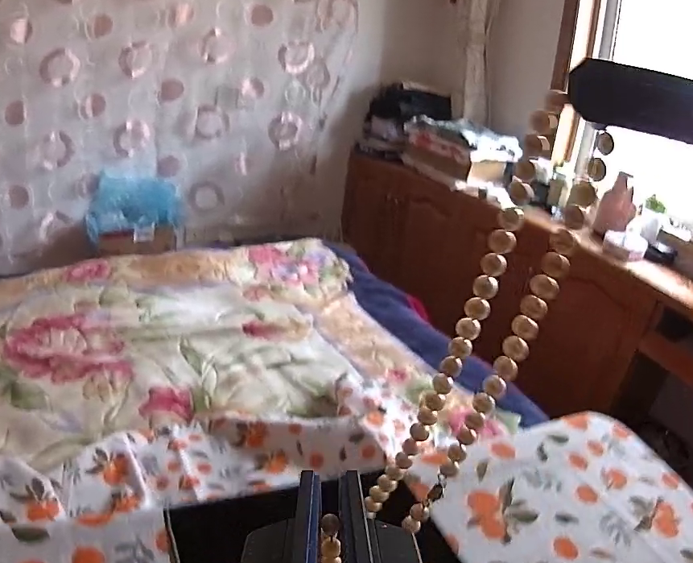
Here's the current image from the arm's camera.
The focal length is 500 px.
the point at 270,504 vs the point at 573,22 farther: The point at 573,22.
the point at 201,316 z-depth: 1.07 m.
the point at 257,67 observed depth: 1.86 m.
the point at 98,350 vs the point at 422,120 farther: The point at 422,120.
